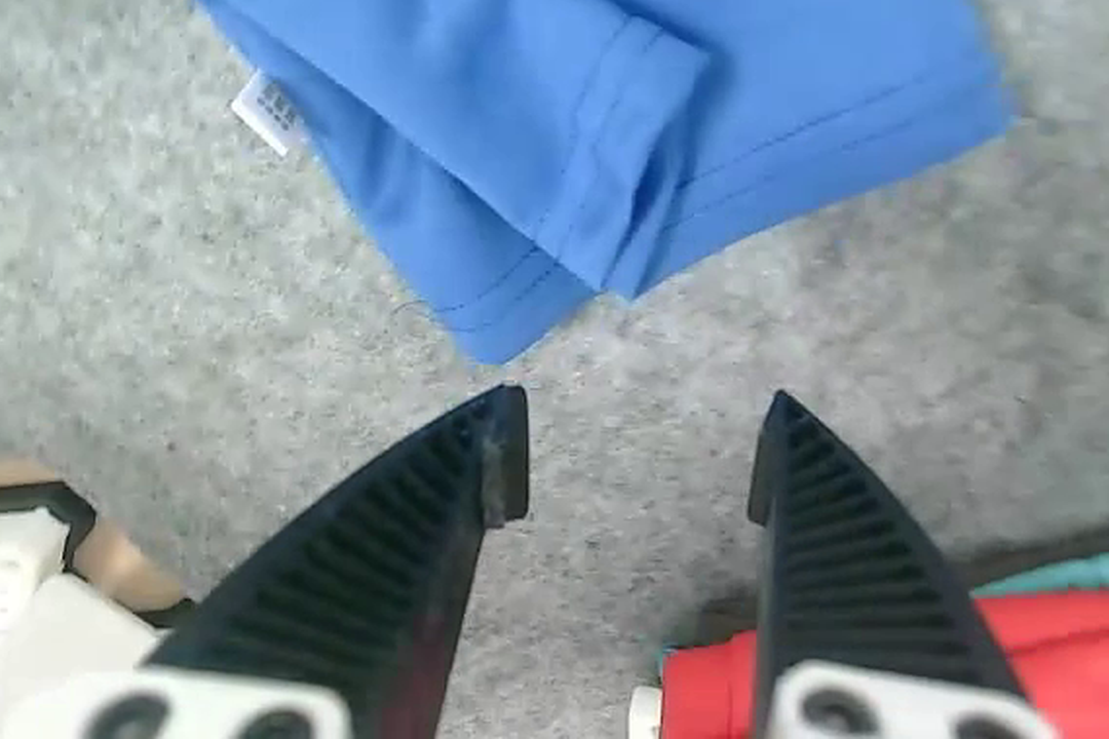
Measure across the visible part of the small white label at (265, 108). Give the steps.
Real size ≈ 1.7 cm
Edges: (244, 88), (301, 144)
Size in the image = √((301 - 244)² + (144 - 88)²) = 80 px
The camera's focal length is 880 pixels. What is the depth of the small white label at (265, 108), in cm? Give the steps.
Distance from the camera = focal length · real size / size in the image = 880 · 1.7 / 80 = 18.7 cm
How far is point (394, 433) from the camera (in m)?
0.234
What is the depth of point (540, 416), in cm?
23.1
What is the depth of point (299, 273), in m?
0.213
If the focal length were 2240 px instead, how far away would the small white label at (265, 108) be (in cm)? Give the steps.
Distance from the camera = focal length · real size / size in the image = 2240 · 1.7 / 80 = 47.6 cm
